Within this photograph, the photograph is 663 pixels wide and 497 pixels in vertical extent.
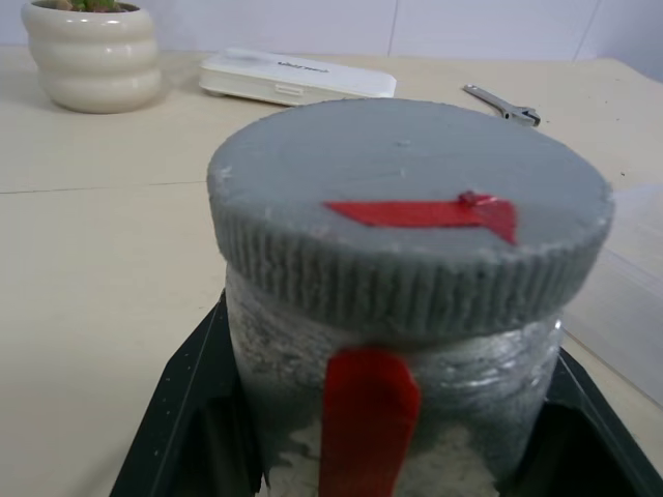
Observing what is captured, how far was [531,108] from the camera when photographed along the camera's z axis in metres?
0.418

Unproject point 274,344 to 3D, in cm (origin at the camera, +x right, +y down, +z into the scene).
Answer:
(-0.8, 1.3, 5.5)

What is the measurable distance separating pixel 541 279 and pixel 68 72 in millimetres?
351

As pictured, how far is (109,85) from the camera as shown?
11.95 inches

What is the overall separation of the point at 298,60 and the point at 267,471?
0.385m

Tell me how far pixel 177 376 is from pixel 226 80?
13.25 inches

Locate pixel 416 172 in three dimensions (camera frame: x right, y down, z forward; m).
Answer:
(0.012, -0.011, 0.056)

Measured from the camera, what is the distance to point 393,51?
57.2cm

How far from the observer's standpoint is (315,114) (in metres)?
0.067

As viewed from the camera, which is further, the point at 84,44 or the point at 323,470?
the point at 84,44

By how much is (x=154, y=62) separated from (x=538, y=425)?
36.6 centimetres

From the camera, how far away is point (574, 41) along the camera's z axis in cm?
66.4

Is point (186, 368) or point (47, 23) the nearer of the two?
point (186, 368)

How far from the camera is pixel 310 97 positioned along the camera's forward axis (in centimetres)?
37.2

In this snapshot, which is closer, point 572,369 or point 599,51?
point 572,369

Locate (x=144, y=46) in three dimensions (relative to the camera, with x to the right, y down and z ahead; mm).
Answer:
(-144, -158, 313)

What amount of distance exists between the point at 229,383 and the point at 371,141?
0.042m

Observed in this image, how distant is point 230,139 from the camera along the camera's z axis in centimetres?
6.1

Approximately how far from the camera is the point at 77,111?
0.995ft

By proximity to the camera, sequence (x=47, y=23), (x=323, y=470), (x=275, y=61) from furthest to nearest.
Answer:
(x=275, y=61) → (x=47, y=23) → (x=323, y=470)

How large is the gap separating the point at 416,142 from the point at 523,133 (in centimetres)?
1.9

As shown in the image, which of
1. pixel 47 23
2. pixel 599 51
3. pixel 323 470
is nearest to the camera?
pixel 323 470

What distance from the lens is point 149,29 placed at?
0.316 m
